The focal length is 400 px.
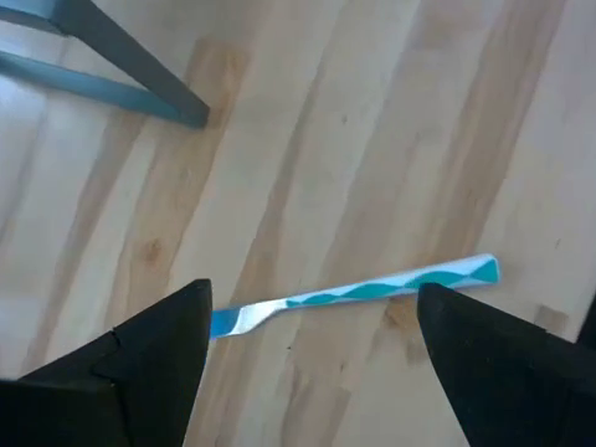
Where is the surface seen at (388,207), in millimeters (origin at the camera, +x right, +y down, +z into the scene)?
(54, -9, 248)

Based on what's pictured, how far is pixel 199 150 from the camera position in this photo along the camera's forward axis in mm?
268

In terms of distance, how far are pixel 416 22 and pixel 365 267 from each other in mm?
154

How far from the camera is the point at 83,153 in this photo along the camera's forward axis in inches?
11.09

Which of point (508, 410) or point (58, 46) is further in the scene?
point (58, 46)

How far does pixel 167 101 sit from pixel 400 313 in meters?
0.183

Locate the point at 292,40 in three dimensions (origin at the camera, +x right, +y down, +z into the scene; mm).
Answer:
(-4, -119, 262)

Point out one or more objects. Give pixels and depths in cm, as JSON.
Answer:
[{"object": "knife", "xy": [356, 294], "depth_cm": 23.8}]

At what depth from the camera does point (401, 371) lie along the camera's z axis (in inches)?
9.54

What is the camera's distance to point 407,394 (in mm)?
241

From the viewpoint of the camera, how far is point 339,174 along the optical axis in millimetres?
253

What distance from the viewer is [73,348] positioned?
27.7 cm

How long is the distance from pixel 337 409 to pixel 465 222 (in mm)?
137

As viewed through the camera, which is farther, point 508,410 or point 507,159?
point 507,159

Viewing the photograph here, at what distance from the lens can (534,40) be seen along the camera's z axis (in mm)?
240

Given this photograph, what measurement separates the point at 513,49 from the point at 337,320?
193 millimetres

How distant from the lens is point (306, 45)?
0.854 ft
